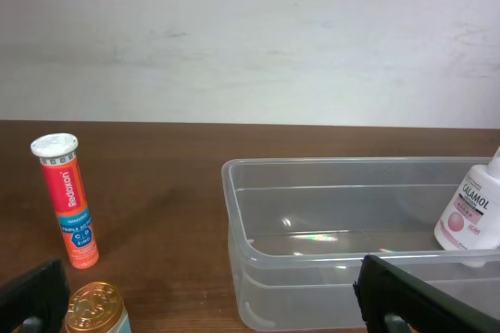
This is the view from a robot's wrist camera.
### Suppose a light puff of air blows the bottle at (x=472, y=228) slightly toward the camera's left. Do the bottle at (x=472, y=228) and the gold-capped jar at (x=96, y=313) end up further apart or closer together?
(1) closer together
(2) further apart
1

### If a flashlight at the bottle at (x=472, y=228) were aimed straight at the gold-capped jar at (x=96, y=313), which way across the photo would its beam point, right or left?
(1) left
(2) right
1

